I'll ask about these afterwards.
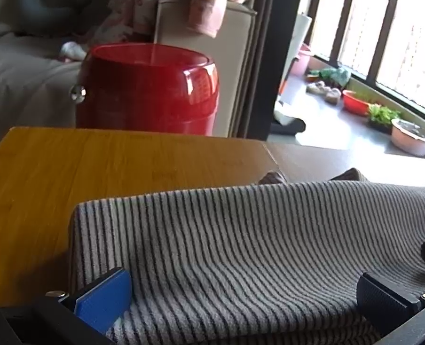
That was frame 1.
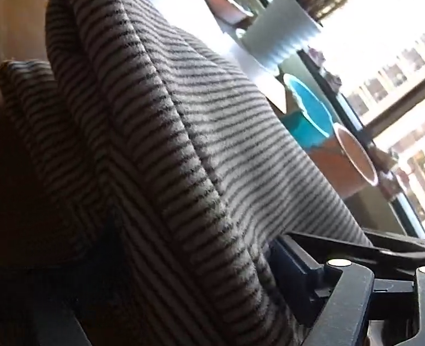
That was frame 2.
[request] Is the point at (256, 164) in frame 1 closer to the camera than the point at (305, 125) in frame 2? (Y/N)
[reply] Y
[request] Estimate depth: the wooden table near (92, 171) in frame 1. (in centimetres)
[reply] 28.1 centimeters
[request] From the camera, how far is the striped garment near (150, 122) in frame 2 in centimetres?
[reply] 11.7 centimeters
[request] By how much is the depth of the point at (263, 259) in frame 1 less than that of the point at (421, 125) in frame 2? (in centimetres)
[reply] 175.0 centimeters
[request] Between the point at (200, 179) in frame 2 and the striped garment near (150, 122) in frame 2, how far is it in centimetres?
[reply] 2.2 centimeters
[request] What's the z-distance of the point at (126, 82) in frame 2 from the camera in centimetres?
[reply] 12.0 centimeters
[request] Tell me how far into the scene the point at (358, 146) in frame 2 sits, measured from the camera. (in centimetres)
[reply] 182.0 centimeters
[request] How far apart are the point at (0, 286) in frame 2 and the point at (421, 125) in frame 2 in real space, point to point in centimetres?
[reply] 215.6 centimeters
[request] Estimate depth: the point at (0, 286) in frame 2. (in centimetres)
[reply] 8.7 centimeters
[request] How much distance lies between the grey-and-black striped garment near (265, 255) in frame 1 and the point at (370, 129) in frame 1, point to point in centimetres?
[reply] 246.2 centimeters
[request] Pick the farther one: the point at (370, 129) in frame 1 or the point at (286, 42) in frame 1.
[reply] The point at (370, 129) in frame 1
